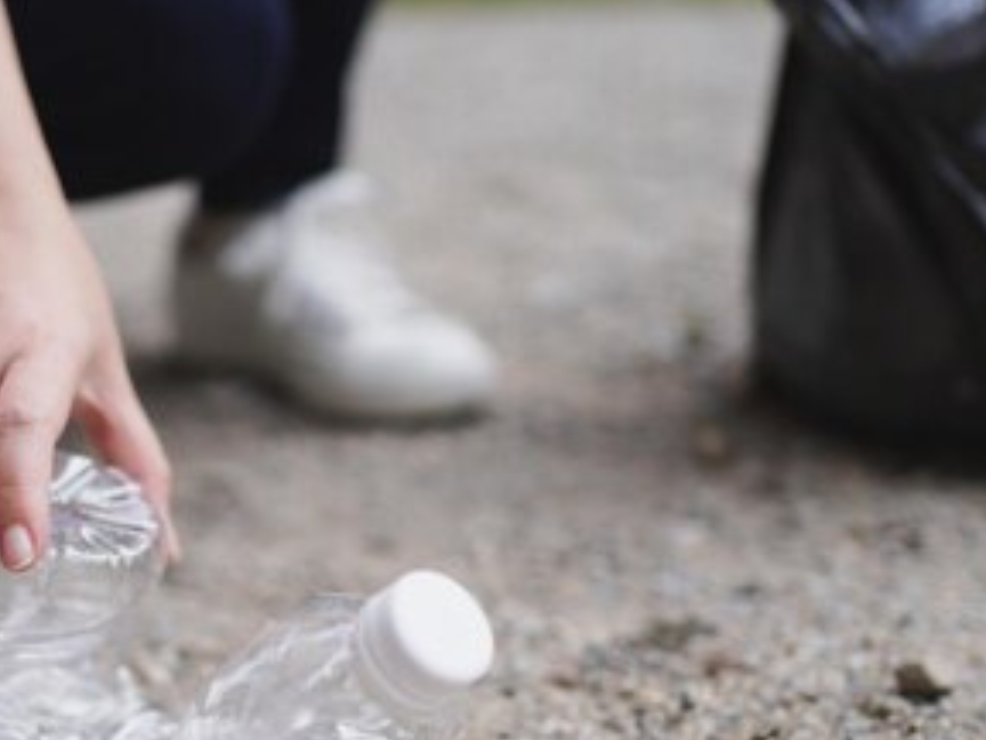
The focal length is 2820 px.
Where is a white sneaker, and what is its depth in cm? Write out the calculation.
Location: (323, 313)
Opposite edges: (179, 241), (487, 399)
Apparent size = sqrt((487 - 179)**2 + (399 - 241)**2) = 346 px
Actual size ~ 12.8 cm
Distance = focal length * actual size / apparent size = 2820 * 12.8 / 346 = 104.3 cm
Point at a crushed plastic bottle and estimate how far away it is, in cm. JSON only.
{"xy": [94, 738], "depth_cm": 74.8}
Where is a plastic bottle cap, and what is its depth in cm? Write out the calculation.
Location: (426, 635)
Opposite edges: (368, 601), (484, 673)
Apparent size = sqrt((484 - 368)**2 + (673 - 601)**2) = 137 px
Actual size ~ 3.1 cm
Distance = focal length * actual size / apparent size = 2820 * 3.1 / 137 = 63.8 cm
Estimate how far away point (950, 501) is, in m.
0.911
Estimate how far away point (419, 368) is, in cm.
102.0
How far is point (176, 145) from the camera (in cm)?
93.5
